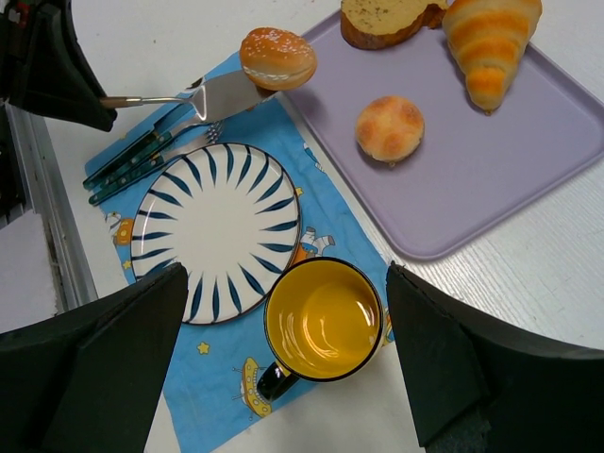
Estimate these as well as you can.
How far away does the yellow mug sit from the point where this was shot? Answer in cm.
34 cm.

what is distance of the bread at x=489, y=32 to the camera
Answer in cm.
33 cm.

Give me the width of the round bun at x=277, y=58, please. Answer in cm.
7 cm.

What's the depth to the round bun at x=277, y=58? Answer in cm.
34 cm.

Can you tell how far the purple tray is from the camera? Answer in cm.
35 cm.

